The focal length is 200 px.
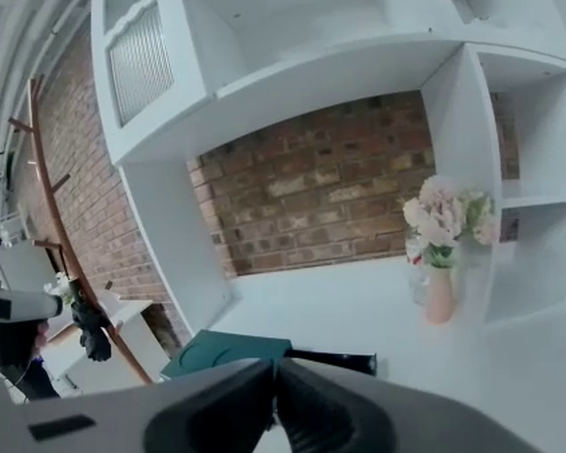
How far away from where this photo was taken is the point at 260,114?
0.437 meters

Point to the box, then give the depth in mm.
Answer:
(229, 351), 337 mm

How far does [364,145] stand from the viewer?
1.793ft

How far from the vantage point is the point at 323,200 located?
2.019ft

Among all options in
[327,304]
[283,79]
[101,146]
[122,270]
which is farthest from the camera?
[122,270]

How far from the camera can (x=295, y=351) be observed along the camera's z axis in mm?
324

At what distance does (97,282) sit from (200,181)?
1306 mm

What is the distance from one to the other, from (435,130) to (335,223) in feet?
1.201

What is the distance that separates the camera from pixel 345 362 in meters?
0.284

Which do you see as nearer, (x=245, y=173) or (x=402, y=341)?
(x=402, y=341)

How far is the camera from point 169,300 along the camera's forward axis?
0.931 m

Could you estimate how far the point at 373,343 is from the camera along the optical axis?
1.157 ft

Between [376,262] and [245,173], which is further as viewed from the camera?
[245,173]

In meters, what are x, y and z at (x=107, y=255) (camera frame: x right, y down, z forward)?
(-1.084, 0.142, 0.997)

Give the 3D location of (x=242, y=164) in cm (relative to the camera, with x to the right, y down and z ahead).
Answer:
(-12.8, -20.4, 64.9)

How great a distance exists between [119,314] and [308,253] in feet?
3.418

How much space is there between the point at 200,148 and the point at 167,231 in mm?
249

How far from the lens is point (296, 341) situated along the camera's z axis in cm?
41.9
